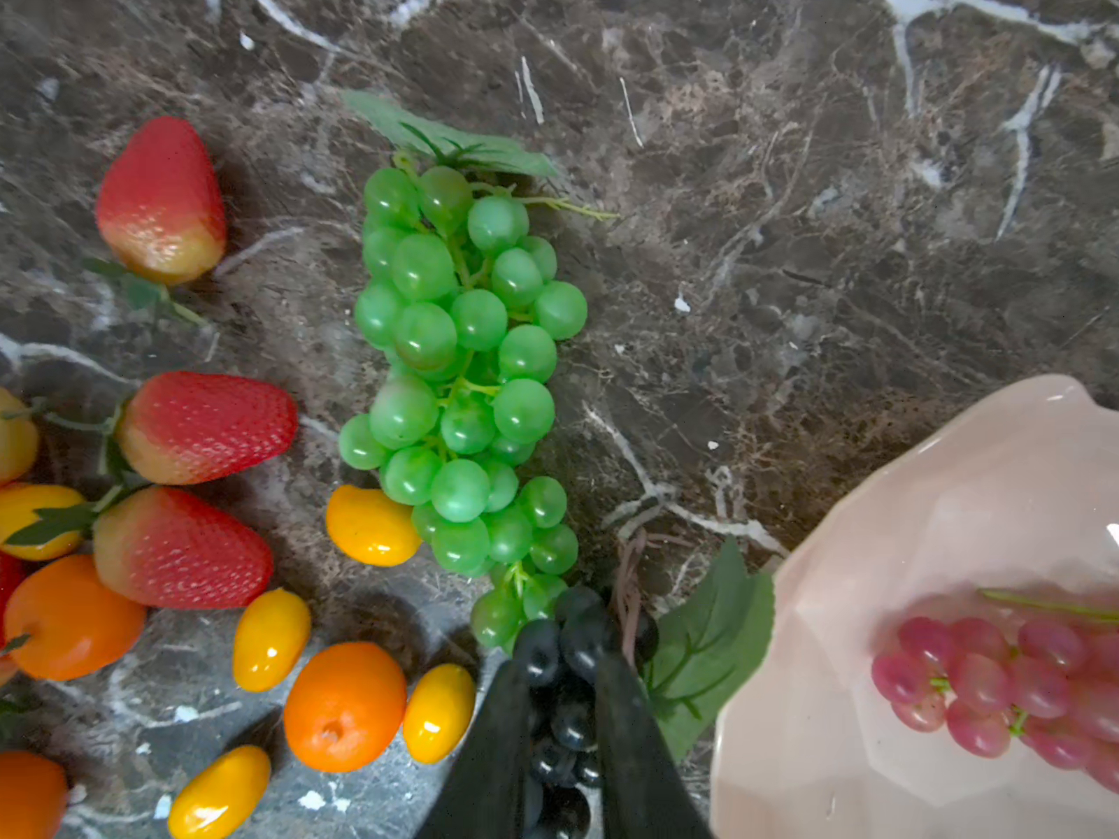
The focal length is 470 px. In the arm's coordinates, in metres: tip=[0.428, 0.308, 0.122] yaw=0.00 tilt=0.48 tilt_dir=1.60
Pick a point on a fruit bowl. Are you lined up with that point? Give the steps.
Fruit bowl: pixel (945, 509)
Where the gripper would land: (561, 560)
Gap right in the picture ≈ 0.145 m
Gap up in the picture ≈ 0.018 m
Picture right, in the arm's axes = (cos(yaw), sin(yaw)) = (cos(0.00), sin(0.00)) = (1.000, 0.000)
Picture up, in the arm's axes = (-sin(yaw), cos(yaw)) = (0.000, 1.000)
Move = gap right · picture right + gap up · picture up = 0.145 · (1.000, 0.000) + 0.018 · (0.000, 1.000) = (0.145, 0.018) m
Goal = tip + move = (0.428, 0.308) + (0.145, 0.018) = (0.573, 0.326) m
Distance to move = √(0.145² + 0.018²) = 0.146 m
Lined up (within 0.02 m)? 0.146 ≥ 0.02, so no
